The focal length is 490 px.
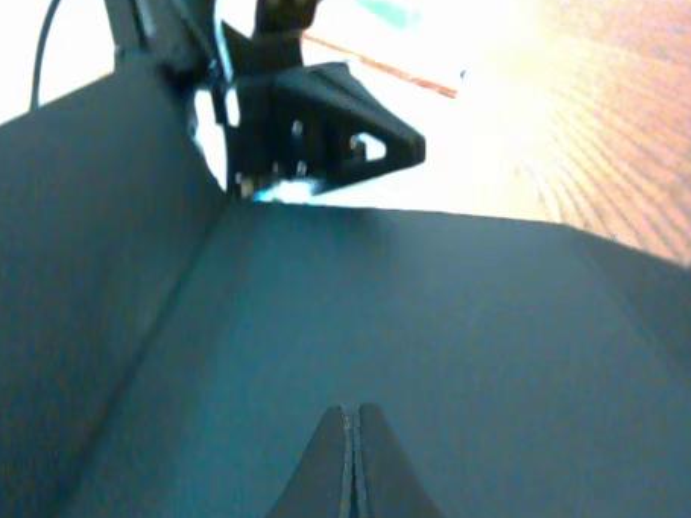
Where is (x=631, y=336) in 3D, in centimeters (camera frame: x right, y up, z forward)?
(12.3, -3.3, 21.0)

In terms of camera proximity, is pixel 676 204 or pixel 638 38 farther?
pixel 638 38

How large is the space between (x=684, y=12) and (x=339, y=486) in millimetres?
421

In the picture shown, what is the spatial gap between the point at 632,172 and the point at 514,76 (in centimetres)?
32.8

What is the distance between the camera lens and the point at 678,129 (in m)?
0.317

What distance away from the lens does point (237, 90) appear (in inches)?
9.17

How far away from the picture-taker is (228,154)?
252 millimetres

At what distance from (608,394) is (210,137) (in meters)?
0.208

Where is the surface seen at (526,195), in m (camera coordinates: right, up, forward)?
(0.183, 0.065, 0.499)

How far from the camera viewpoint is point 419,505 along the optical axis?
0.058m

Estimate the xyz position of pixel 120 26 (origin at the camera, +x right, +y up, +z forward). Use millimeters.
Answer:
(-137, 141, 298)

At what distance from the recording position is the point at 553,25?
55.4cm

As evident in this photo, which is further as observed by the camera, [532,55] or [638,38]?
[532,55]

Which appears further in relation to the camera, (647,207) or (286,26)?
(647,207)

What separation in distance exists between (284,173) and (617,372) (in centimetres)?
18.0

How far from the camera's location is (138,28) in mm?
299

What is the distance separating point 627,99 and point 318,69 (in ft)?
0.863

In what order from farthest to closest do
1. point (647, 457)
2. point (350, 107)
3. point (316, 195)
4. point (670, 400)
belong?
point (316, 195) → point (350, 107) → point (670, 400) → point (647, 457)

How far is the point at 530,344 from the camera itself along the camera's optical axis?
19.4 cm

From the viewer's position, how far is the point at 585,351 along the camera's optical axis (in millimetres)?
196

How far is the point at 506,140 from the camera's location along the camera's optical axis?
59.5cm

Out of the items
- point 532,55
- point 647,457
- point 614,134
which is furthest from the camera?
point 532,55

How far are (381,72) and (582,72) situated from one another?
663 mm
